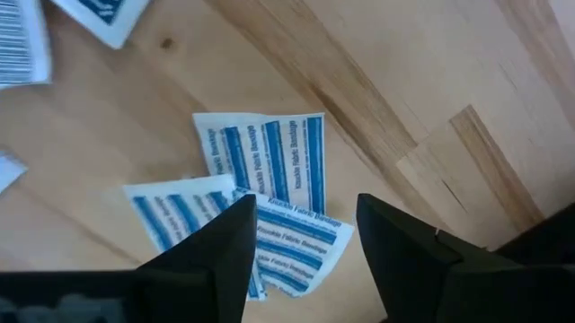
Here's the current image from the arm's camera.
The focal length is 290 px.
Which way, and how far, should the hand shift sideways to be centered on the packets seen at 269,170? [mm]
19 to the left
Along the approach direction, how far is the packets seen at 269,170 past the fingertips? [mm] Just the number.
33
